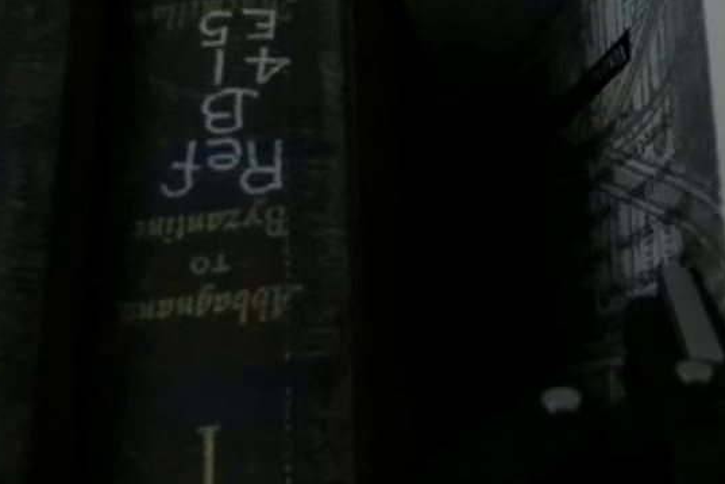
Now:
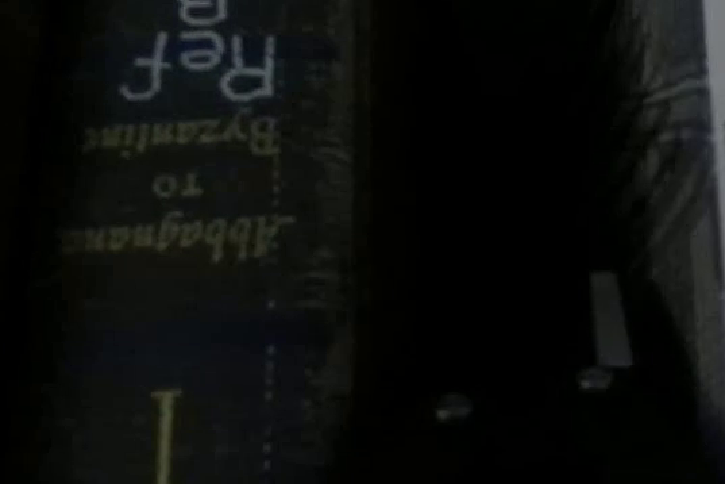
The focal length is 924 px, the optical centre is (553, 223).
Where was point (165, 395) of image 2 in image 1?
[207, 430]
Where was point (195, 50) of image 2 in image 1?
[218, 154]
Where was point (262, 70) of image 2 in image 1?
[273, 168]
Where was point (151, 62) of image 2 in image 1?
[185, 165]
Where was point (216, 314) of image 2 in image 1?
[244, 365]
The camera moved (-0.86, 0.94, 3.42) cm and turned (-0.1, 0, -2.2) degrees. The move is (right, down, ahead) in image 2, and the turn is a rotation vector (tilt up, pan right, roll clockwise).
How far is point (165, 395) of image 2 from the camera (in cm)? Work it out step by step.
Same point in image 1: (207, 430)
Lens distortion: small
Corrected for the turn = (207, 430) rotated by (0.1, 0, 2.2) degrees = (199, 415)
Disparity in x = 199 − 165 = 34 px
Pixels from centre = 199 − 553 = -354 px
Depth = (focal length × move right − pixels from centre × move ahead) ÷ disparity = (924 × (-0.86) − (-354) × 3.42) ÷ 34 = (-794.64 − (-1210.68)) ÷ 34 = 416.04 ÷ 34 = 12.2 cm
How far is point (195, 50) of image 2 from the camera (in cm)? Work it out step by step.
Same point in image 1: (218, 154)
Lens distortion: small
Corrected for the turn = (218, 154) rotated by (0.1, 0, 2.2) degrees = (221, 140)
Disparity in y = 140 − 50 = 90 px
Pixels from centre = 140 − 223 = -83 px
Depth = (focal length × move down − pixels from centre × move ahead) ÷ disparity = (924 × 0.94 − (-83) × 3.42) ÷ 90 = (868.56 − (-283.86)) ÷ 90 = 1152.42 ÷ 90 = 12.8 cm
